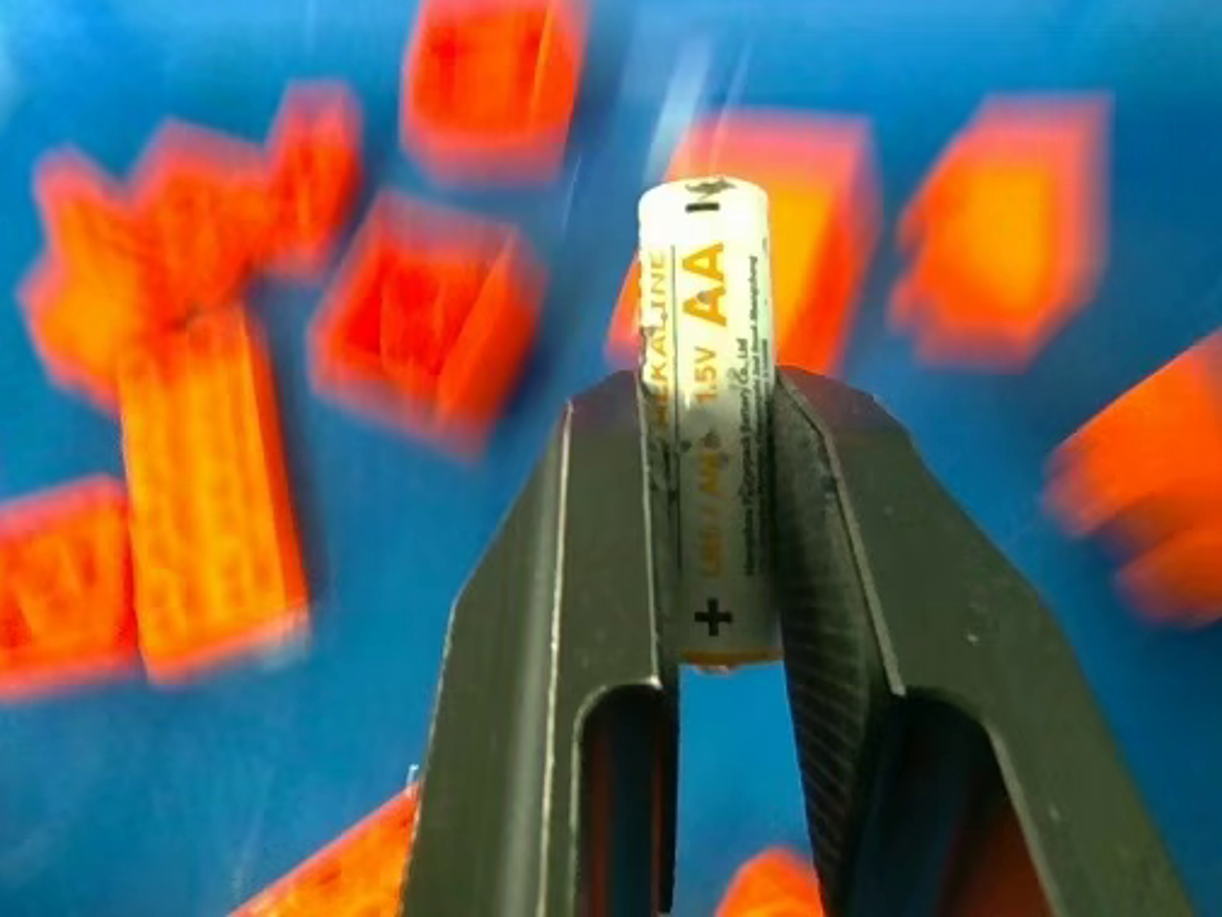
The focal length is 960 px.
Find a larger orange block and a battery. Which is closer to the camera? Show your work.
Larger orange block: pixel (221, 596), depth ≈ 17.4 cm
Battery: pixel (705, 257), depth ≈ 9.3 cm
Compare the depths: 9.3 < 17.4
Closer to the camera: battery
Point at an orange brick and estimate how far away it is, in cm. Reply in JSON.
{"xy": [356, 874], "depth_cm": 14.6}
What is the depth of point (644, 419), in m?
0.08
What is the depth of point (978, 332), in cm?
14.9
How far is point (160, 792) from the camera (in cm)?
16.6
